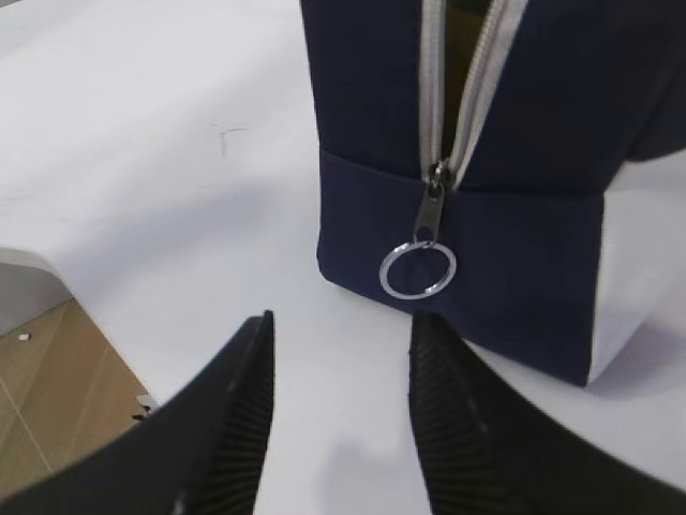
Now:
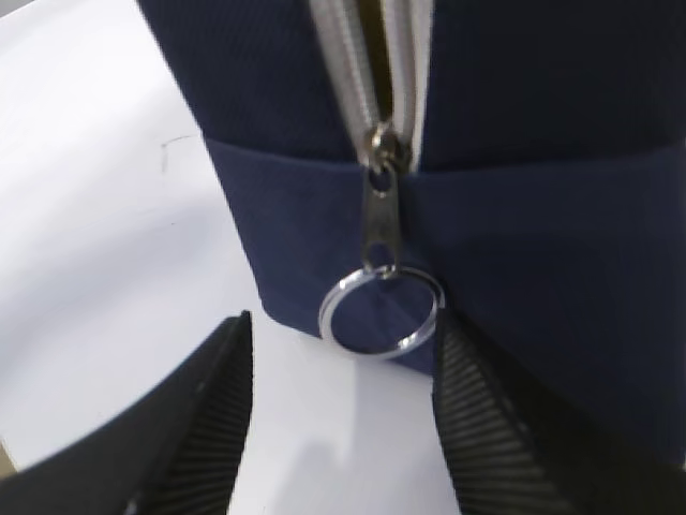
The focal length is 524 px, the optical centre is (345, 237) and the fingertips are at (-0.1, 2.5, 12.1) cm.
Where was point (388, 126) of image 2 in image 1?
[445, 162]
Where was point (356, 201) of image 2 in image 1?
[415, 202]
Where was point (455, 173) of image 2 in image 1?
[479, 193]
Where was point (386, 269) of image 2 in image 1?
[426, 243]
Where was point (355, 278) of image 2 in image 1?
[405, 246]
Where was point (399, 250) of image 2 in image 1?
[437, 233]
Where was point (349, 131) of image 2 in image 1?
[421, 161]
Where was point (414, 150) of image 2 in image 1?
[457, 177]
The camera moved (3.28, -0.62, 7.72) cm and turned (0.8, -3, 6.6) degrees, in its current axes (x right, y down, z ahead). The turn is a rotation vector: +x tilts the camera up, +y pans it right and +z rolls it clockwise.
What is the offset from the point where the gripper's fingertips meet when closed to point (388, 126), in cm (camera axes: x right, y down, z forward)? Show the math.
Same point in image 1: (445, 162)
Lens distortion: small
With the camera's turn undone = (445, 162) rotated by (-0.8, 3, -6.6) degrees = (464, 156)
Shift in x = 464 − 388 = 76 px
Pixels from centre = 464 − 345 = 119 px
Depth = (focal length × move right − pixels from centre × move ahead) ÷ shift = (524 × 3.28 − 119 × 7.72) ÷ 76 = (1718.72 − 918.68) ÷ 76 = 800.04 ÷ 76 = 10.5 cm
Right of the camera = (x − centre x) × depth ÷ focal length = (388 − 345) × 10.5 ÷ 524 = 0.9 cm
Down from the camera = (y − centre y) × depth ÷ focal length = (126 − 237) × 10.5 ÷ 524 = -2.2 cm
Offset = (right, down, depth) − fingertips = (0.9, -2.2, 10.5) − (-0.1, 2.5, 12.1) = (1.0, -4.7, -1.6) cm
Between the fingers? no
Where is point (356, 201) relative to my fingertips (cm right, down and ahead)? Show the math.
Same point in image 1: (415, 202)
Lens distortion: small
With the camera's turn undone = (415, 202) rotated by (-0.8, 3, -6.6) degrees = (439, 200)
Shift in x = 439 − 356 = 83 px
Pixels from centre = 439 − 345 = 94 px
Depth = (focal length × move right − pixels from centre × move ahead) ÷ shift = (524 × 3.28 − 94 × 7.72) ÷ 83 = (1718.72 − 725.68) ÷ 83 = 993.04 ÷ 83 = 12.0 cm
Right of the camera = (x − centre x) × depth ÷ focal length = (356 − 345) × 12.0 ÷ 524 = 0.3 cm
Down from the camera = (y − centre y) × depth ÷ focal length = (201 − 237) × 12.0 ÷ 524 = -0.8 cm
Offset = (right, down, depth) − fingertips = (0.3, -0.8, 12.0) − (-0.1, 2.5, 12.1) = (0.4, -3.3, -0.1) cm
Between the fingers? no
